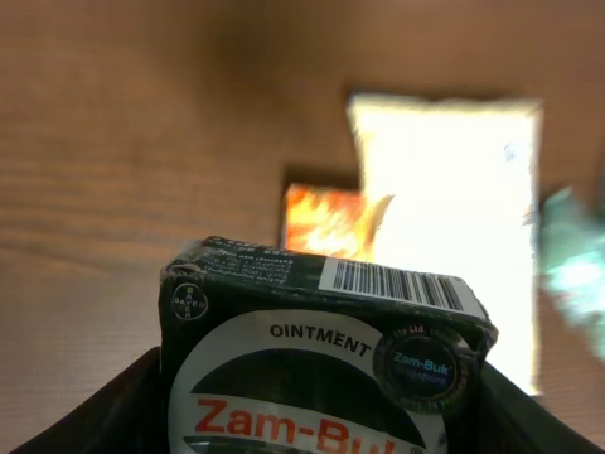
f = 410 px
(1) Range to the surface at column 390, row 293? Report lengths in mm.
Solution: 73 millimetres
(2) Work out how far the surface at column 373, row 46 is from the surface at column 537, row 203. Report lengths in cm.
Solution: 16.8 centimetres
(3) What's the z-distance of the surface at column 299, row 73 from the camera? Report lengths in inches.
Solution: 10.6 inches
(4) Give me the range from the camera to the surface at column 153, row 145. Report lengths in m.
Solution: 0.254 metres
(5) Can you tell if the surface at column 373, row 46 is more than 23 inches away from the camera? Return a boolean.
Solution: false
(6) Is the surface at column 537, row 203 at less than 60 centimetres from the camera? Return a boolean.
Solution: true
